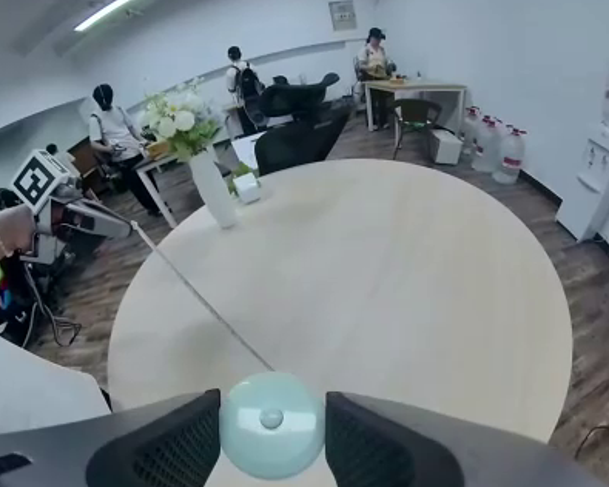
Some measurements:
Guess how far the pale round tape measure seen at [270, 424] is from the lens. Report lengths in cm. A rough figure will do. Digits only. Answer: 8
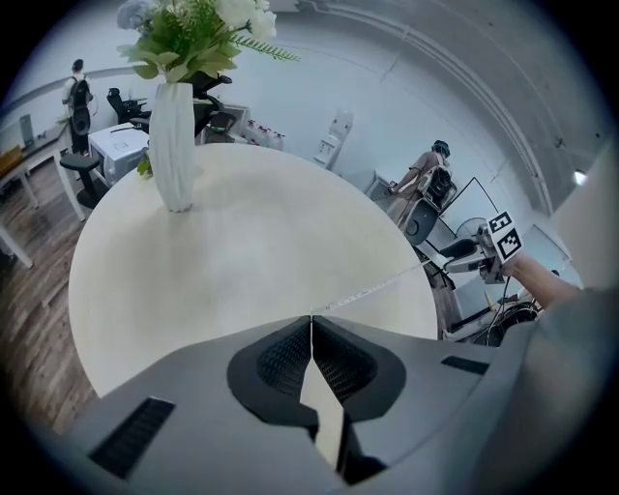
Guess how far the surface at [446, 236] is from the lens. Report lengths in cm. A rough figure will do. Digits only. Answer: 228
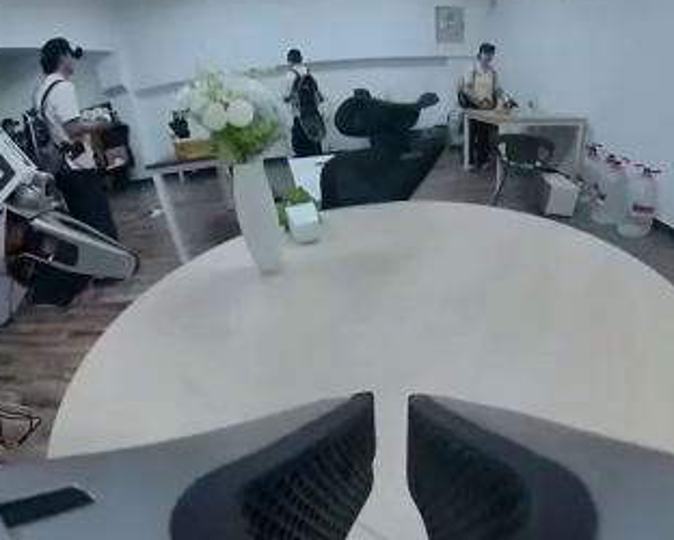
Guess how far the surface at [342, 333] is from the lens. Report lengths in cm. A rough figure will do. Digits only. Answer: 47
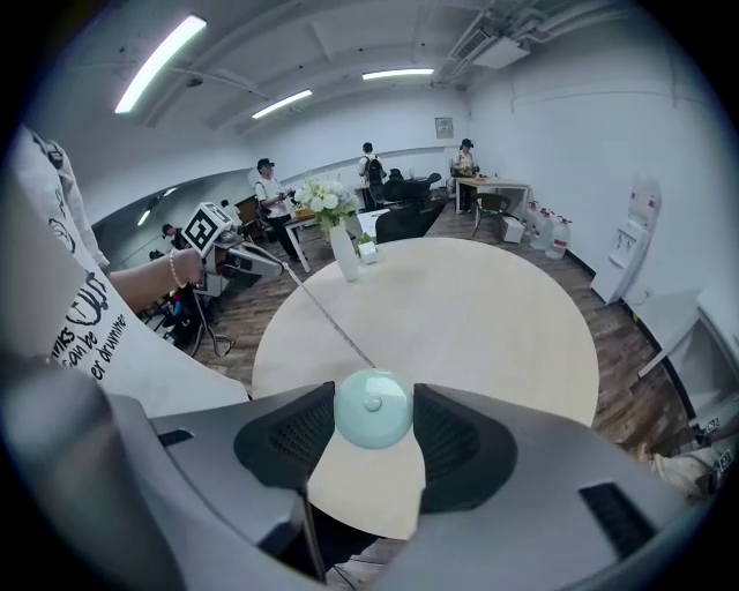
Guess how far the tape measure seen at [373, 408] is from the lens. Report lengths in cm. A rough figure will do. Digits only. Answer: 9
